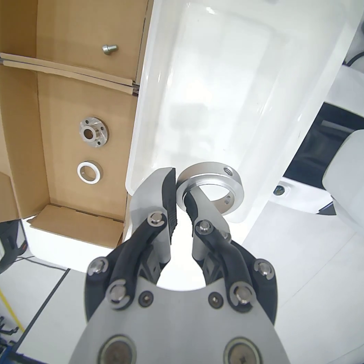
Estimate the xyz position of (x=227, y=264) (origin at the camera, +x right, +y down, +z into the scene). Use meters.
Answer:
(0.019, 0.035, 0.069)

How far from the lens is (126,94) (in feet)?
0.918

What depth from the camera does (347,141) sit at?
340mm

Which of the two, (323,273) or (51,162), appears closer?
(51,162)

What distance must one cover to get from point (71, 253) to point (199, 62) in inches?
22.70

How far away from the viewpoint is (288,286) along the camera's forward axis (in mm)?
1570

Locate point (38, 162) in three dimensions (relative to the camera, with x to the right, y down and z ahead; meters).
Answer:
(-0.308, -0.042, 0.338)

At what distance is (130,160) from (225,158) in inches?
6.98

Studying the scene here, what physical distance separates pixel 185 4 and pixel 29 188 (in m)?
0.447

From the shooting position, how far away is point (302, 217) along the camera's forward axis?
118.5cm

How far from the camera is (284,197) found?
722mm

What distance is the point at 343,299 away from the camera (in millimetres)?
1630

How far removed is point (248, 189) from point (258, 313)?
31.3 centimetres

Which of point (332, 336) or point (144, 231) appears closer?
point (144, 231)

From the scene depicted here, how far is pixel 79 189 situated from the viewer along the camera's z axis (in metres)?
0.373

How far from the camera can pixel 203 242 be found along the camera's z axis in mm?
83

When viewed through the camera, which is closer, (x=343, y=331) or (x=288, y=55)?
(x=288, y=55)

